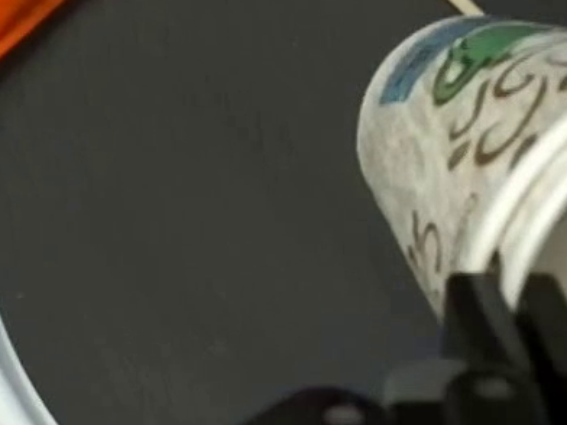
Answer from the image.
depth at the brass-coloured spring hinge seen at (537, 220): Brass-coloured spring hinge not visible.
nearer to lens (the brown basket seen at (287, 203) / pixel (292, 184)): Not in this picture.
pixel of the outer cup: (488, 110)
